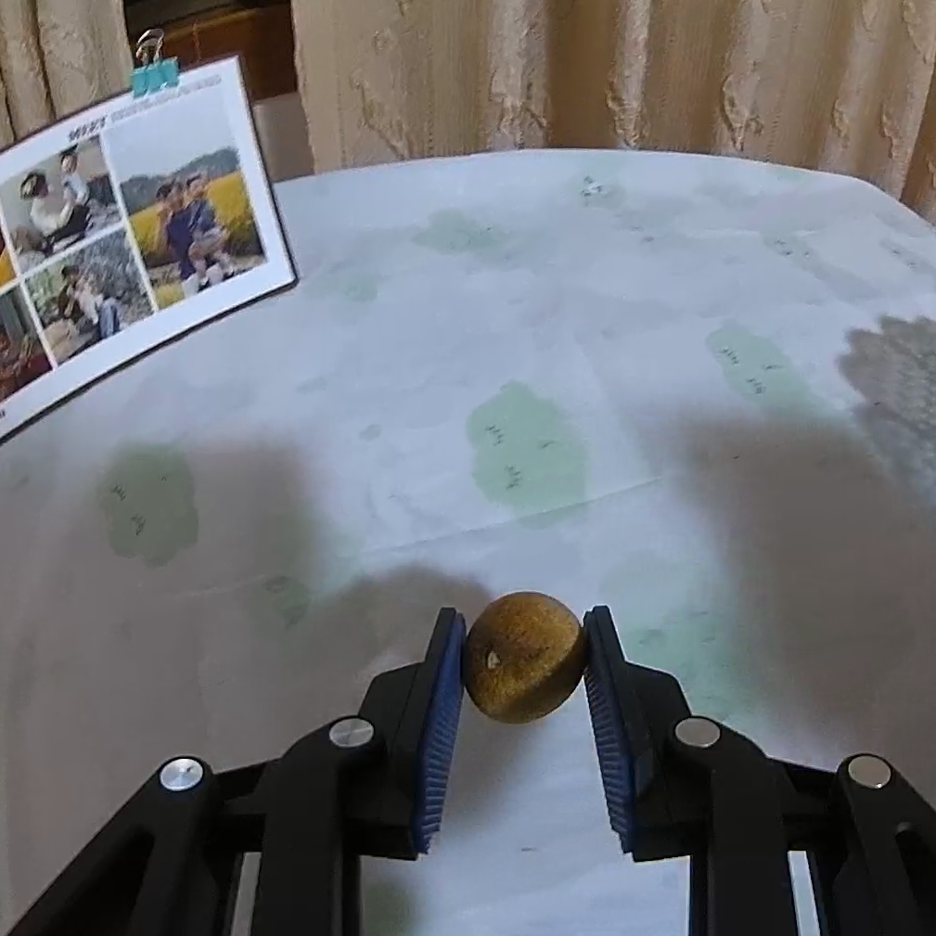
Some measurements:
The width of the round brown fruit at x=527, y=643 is 24 millimeters.
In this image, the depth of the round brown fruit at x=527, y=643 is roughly 107 millimeters.
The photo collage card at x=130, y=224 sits 219 millimeters from the camera.
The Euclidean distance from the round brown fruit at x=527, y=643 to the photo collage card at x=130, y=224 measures 282 millimeters.
